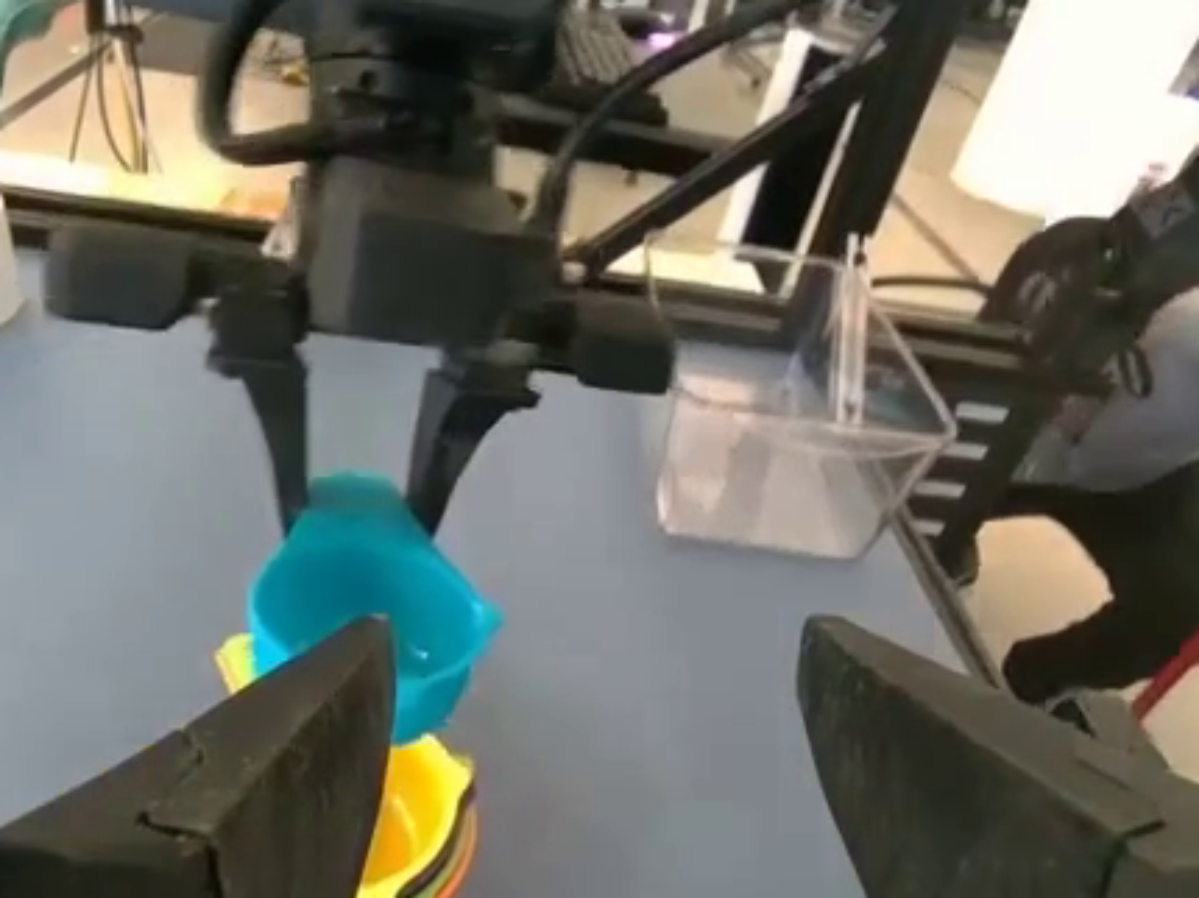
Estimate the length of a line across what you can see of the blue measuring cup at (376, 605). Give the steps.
Physical size ≈ 6.5 cm
Edge pixels: (280, 553), (476, 659)
Size in the image = √((476 − 280)² + (659 − 553)²) = 223 px
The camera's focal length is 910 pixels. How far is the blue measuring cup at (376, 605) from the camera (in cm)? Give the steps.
Distance = focal length × physical size / size in the image = 910 × 6.5 / 223 = 26.5 cm
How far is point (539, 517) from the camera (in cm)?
51.5
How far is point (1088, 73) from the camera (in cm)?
342.4
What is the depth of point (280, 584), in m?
0.259
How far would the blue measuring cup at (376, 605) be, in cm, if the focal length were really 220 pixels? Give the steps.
Distance = focal length × physical size / size in the image = 220 × 6.5 / 223 = 6.4 cm
